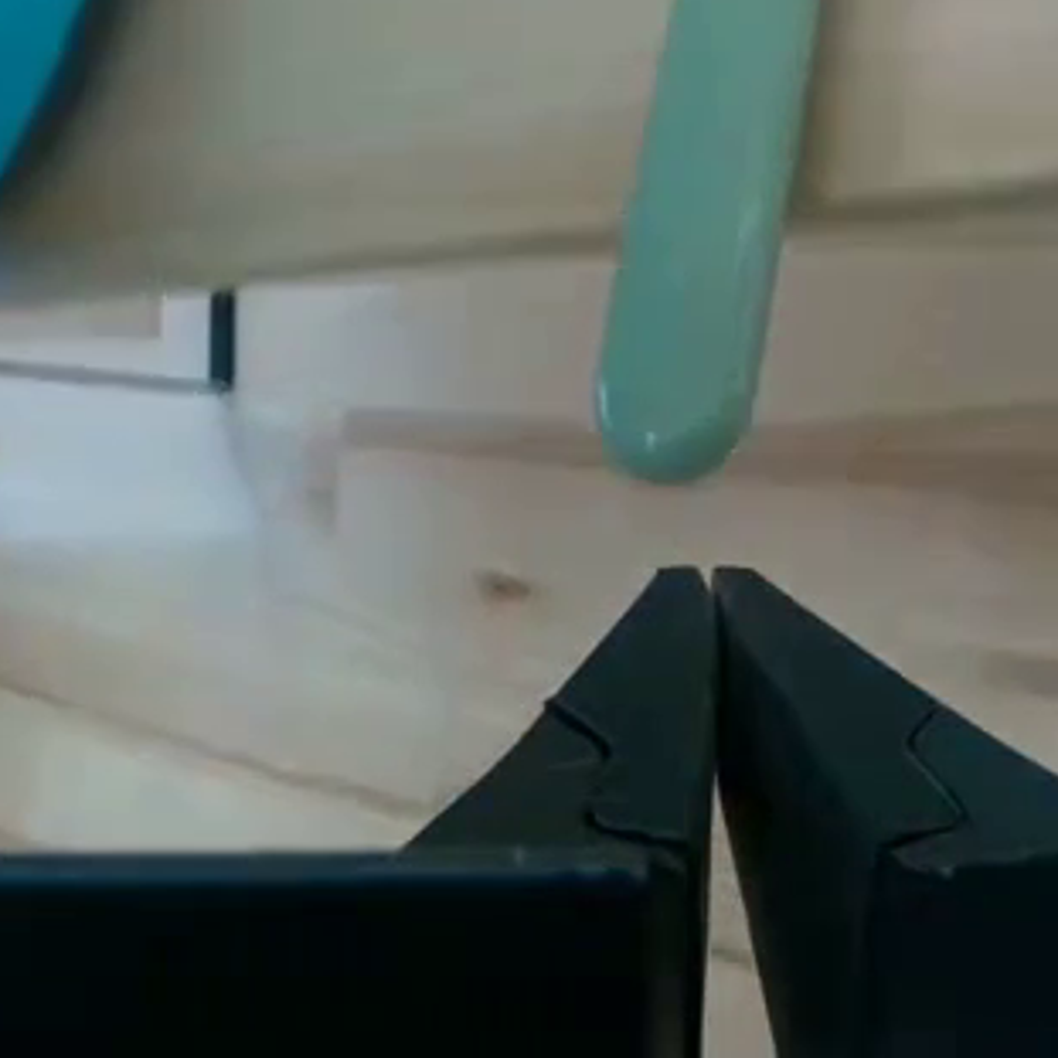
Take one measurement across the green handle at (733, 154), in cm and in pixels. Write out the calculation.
Physical span ~ 1.5 cm
Endpoints: (643, 137), (797, 167)
Span in pixels = sqrt((797 - 643)**2 + (167 - 137)**2) = 157 px
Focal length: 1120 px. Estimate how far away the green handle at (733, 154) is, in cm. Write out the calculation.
Depth = focal length * physical span / span in pixels = 1120 * 1.5 / 157 = 10.7 cm
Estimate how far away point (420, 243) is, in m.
0.138
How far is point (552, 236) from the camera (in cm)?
12.7
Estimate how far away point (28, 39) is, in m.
0.164
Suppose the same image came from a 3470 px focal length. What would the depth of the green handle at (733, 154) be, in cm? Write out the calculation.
Depth = focal length * physical span / span in pixels = 3470 * 1.5 / 157 = 33.2 cm
